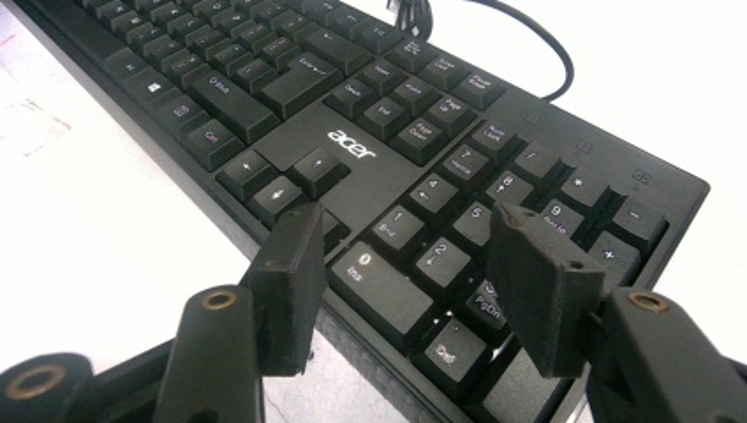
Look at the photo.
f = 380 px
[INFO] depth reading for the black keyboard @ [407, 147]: 14.9 cm
